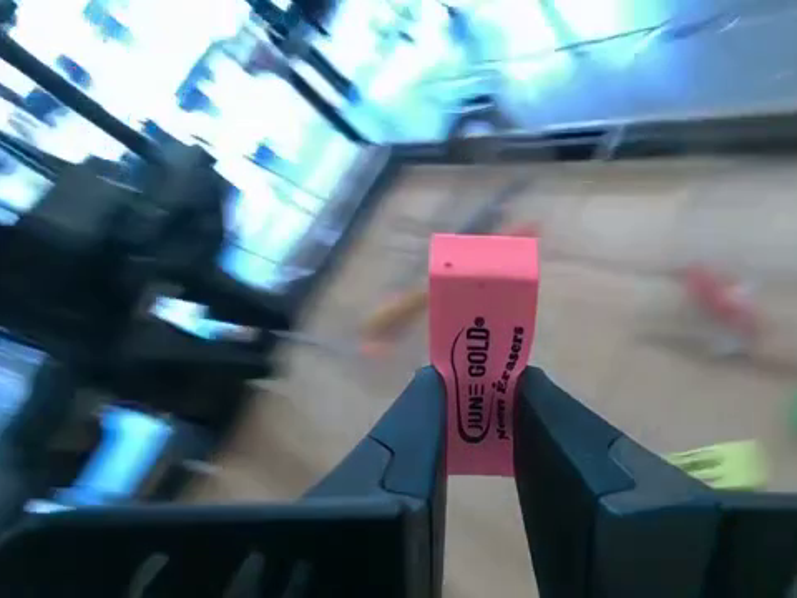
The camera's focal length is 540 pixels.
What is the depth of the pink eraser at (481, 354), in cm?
9.4
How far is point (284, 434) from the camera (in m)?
0.527
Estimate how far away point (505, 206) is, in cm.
48.8
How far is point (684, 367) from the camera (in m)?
0.295
